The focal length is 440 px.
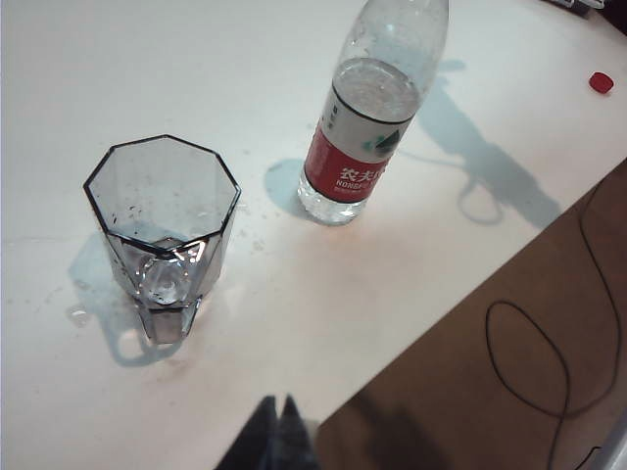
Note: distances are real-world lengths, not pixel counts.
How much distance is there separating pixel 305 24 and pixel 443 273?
364mm

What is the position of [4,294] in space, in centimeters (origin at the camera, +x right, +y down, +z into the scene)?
(-21.3, 3.9, 29.9)

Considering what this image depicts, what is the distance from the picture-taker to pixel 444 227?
17.13 inches

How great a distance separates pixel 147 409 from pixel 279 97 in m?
0.33

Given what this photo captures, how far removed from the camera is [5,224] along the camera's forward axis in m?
0.33

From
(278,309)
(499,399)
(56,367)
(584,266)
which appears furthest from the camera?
(584,266)

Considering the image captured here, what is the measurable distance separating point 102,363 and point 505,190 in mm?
417

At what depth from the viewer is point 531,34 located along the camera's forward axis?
71.0cm

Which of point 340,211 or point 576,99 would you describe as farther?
point 576,99

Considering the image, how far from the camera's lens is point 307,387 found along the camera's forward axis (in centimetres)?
31.8

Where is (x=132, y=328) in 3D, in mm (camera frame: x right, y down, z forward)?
(-131, 64, 309)

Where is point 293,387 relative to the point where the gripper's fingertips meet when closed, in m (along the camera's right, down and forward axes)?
(-0.011, 0.069, 0.220)

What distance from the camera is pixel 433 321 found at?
374 mm

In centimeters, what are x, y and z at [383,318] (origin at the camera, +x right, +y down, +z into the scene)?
(5.0, 6.7, 36.3)

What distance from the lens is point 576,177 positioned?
53.5cm

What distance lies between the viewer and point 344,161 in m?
0.33

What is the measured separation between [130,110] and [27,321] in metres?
0.21

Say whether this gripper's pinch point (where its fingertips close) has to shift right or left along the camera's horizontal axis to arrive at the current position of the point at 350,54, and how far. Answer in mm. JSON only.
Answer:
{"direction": "right", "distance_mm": 27}

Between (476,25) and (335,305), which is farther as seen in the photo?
(476,25)

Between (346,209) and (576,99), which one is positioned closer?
(346,209)

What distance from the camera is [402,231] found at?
419 mm

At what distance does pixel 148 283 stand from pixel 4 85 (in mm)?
292

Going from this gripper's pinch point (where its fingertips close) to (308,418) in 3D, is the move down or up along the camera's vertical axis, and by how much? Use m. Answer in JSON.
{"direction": "down", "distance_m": 0.087}

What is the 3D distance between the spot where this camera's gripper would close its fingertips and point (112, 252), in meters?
0.19

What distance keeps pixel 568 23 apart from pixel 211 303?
0.79 metres

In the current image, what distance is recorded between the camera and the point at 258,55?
1.658ft

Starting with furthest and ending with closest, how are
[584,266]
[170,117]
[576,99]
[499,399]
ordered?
[584,266] > [499,399] > [576,99] > [170,117]
